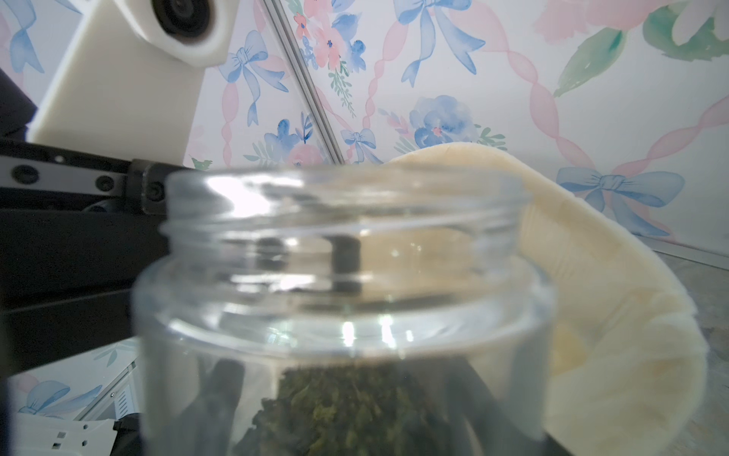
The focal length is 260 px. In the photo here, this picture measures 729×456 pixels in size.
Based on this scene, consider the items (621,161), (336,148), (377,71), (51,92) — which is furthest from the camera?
(336,148)

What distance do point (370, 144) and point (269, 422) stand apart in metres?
0.755

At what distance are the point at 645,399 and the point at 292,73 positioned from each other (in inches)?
32.90

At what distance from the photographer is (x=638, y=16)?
0.300m

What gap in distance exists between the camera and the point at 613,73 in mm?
342

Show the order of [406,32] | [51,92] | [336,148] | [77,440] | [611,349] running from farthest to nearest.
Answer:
1. [336,148]
2. [406,32]
3. [77,440]
4. [611,349]
5. [51,92]

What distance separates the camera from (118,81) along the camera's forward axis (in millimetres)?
97

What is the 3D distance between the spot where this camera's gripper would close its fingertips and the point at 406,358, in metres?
0.045

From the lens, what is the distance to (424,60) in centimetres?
49.8

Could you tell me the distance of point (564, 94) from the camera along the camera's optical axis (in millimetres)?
389

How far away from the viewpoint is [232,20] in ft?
0.350

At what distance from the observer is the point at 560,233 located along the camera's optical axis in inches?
7.56

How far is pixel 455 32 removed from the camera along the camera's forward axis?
1.416 ft

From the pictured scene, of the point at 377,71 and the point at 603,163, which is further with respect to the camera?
the point at 377,71

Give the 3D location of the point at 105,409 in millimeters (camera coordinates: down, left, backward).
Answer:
(399, 574, -602)

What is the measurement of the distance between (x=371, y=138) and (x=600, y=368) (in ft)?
2.241

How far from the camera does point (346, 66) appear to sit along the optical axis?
63.3 centimetres

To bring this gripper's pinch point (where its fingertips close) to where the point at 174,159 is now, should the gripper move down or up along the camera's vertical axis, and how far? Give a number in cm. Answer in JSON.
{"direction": "up", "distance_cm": 8.1}

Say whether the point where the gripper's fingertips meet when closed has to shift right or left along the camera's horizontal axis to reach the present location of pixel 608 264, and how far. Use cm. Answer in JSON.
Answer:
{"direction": "right", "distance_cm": 16.2}

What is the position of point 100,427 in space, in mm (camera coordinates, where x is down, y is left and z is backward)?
(273, 362, -373)

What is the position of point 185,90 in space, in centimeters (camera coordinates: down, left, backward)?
(-5.8, 7.3, -11.5)

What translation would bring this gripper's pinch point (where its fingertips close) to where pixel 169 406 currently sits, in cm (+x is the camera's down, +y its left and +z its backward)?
(1.9, 7.5, -1.1)

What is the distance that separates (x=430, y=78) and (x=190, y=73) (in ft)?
1.674

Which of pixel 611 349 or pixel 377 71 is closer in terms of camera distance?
pixel 611 349

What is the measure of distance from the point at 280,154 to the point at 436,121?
0.452m

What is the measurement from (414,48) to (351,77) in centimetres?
19.7

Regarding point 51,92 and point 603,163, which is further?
point 603,163
